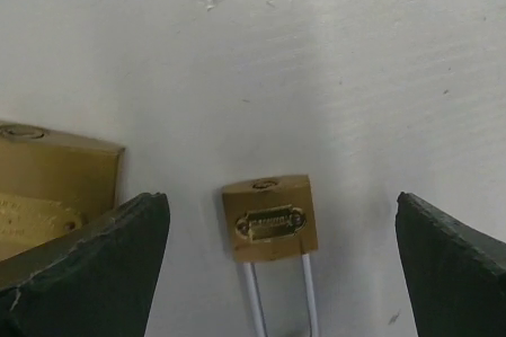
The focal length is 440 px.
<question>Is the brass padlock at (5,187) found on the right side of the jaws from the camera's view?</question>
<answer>No.</answer>
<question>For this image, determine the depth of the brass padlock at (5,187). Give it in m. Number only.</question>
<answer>0.13</answer>
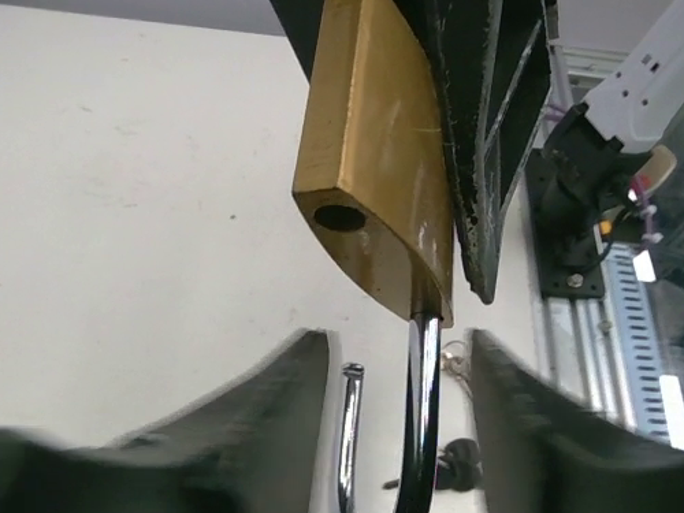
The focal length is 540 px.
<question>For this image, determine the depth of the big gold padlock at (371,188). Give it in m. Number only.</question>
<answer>0.09</answer>
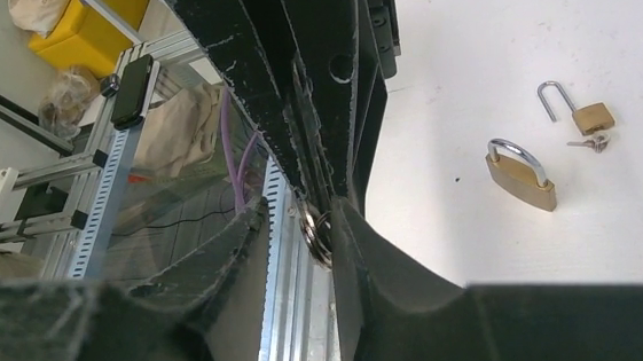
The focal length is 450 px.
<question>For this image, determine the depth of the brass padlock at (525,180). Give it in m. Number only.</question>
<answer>0.41</answer>
